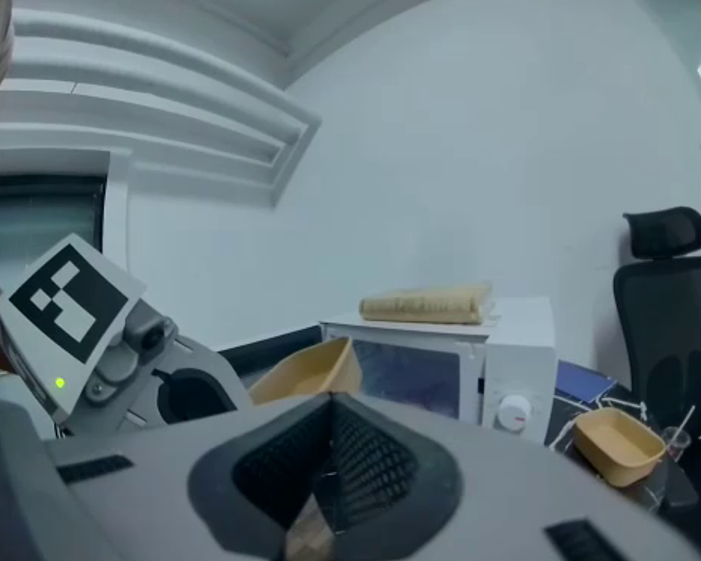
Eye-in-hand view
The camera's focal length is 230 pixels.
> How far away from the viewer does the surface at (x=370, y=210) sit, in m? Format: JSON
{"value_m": 1.064}
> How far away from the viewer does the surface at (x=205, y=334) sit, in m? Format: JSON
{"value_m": 1.080}
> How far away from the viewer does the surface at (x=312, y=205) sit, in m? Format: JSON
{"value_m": 1.276}
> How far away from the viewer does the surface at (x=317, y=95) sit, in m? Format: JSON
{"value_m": 1.201}
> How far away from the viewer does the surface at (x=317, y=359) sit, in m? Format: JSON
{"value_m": 0.292}
